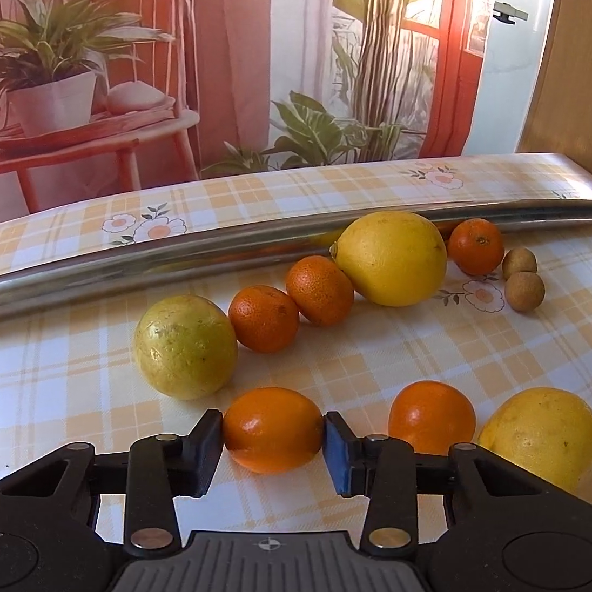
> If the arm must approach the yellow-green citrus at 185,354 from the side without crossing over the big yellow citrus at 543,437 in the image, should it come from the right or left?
left
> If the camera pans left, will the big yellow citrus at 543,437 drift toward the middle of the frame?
no
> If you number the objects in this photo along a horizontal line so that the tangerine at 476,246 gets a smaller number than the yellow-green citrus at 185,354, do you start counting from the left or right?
right
